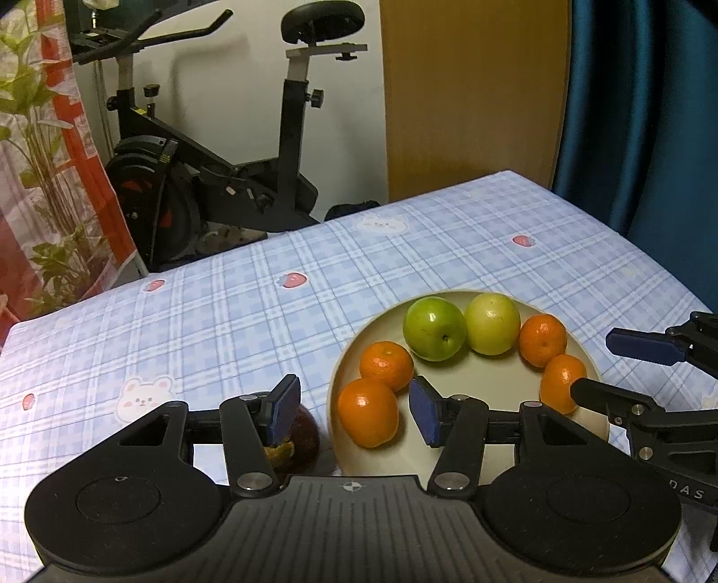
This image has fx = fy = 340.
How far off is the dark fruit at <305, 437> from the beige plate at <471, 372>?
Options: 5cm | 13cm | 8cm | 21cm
13cm
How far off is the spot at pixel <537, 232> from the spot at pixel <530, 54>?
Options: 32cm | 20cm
32cm
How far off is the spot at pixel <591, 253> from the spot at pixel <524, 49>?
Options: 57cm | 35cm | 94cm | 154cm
35cm
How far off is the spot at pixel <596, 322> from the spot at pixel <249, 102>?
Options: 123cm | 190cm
123cm
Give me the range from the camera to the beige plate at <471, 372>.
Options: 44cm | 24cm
24cm
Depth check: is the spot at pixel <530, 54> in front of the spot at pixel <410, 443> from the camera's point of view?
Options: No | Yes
No
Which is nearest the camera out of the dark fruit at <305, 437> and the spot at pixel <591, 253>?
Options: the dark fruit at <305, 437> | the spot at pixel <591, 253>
the dark fruit at <305, 437>
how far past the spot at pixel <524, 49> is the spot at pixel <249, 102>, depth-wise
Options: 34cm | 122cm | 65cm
65cm
